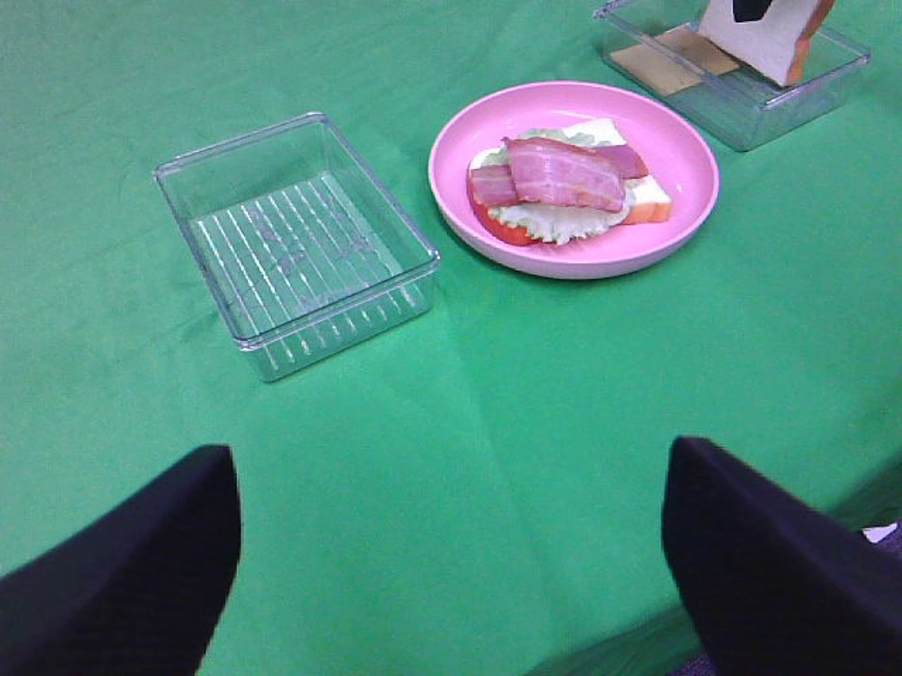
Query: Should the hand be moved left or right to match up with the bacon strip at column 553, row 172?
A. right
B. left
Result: A
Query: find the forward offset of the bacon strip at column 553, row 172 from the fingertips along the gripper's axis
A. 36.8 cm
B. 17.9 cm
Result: A
